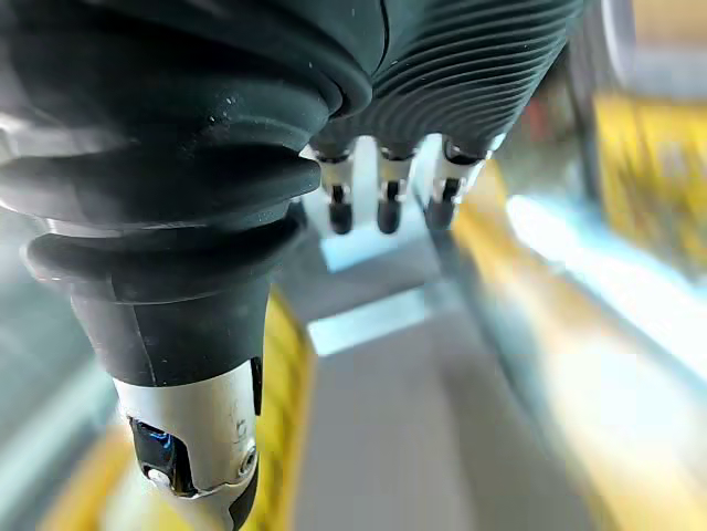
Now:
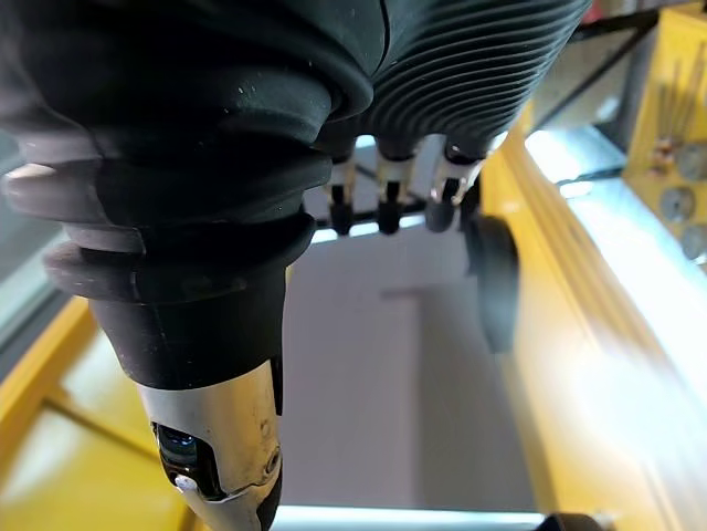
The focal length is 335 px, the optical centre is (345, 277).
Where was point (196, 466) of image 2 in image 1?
on the gripper
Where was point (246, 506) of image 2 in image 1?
on the gripper
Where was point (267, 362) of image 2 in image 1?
on the gripper
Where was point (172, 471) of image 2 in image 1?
on the gripper
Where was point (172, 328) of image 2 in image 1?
on the gripper
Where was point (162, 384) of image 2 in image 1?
on the gripper
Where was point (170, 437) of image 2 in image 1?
on the gripper
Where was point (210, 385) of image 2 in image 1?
on the gripper
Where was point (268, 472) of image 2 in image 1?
on the gripper
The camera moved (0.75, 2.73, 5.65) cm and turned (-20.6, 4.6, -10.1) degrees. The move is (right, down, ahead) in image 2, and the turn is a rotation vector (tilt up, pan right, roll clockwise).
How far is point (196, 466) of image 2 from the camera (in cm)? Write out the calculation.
Match in image 1: it moves with the camera, so can't triangulate
Depth ≈ 7.5 cm
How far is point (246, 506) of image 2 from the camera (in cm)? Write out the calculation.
Match in image 1: it moves with the camera, so can't triangulate
Depth ≈ 8.1 cm
